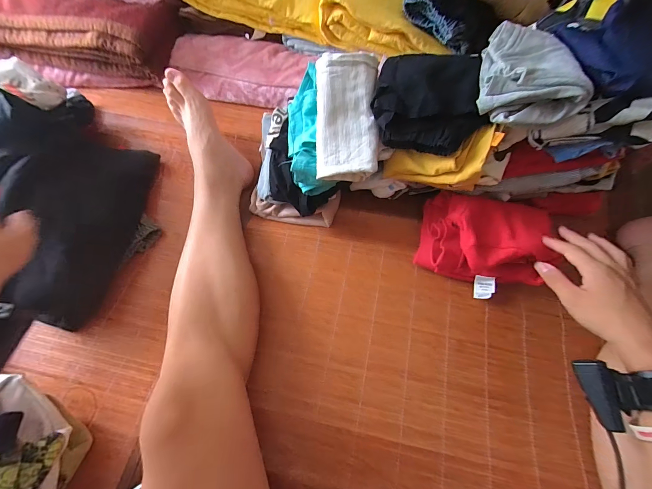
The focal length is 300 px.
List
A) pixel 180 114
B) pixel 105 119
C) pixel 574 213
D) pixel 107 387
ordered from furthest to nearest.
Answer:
pixel 105 119 → pixel 180 114 → pixel 574 213 → pixel 107 387

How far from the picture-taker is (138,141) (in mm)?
672

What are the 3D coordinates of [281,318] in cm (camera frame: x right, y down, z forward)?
(-7.3, 12.1, 49.2)

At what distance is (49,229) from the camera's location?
461mm

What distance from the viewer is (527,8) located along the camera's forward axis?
0.600m

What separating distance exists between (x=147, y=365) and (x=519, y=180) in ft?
2.151

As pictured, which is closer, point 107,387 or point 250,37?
point 107,387

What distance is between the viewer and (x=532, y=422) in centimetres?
43.0

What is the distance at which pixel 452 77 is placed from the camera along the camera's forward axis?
0.418 meters

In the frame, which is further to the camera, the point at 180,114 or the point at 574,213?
the point at 180,114

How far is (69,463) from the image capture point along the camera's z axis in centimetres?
39.0

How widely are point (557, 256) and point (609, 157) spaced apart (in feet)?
0.504

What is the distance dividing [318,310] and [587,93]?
1.507ft

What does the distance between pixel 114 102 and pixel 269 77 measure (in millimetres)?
382

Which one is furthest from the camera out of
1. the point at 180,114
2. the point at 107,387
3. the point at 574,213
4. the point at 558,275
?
the point at 180,114

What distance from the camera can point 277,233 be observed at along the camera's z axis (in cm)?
56.7

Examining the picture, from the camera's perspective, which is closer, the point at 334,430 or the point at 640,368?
the point at 640,368

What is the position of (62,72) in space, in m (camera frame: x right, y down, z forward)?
(-0.639, -0.416, 0.731)

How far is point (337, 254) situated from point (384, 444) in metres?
0.296

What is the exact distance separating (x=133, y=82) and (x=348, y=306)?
752 millimetres

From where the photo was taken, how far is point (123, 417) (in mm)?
424

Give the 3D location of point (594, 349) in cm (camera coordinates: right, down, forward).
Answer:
(41.0, 16.1, 46.0)

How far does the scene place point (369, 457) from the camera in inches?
16.06
